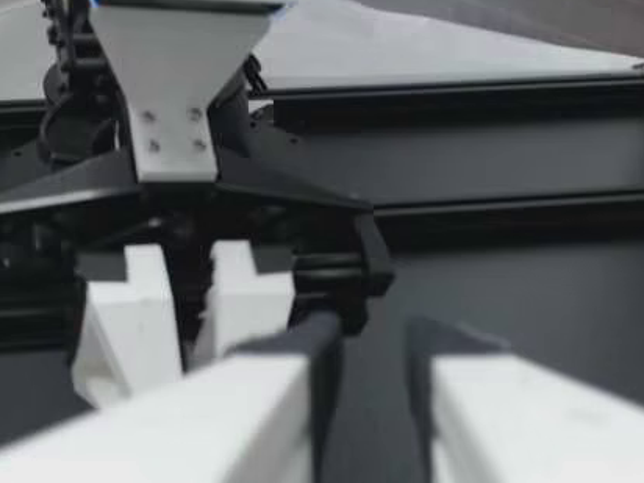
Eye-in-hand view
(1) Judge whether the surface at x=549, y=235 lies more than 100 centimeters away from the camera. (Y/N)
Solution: N
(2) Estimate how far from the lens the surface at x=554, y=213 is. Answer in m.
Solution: 0.669
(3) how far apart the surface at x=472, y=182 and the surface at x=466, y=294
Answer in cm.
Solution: 13.3
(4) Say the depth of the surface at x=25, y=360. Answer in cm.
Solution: 55.4
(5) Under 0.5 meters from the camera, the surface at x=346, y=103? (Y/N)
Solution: N
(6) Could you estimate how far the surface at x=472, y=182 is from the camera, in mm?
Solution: 714
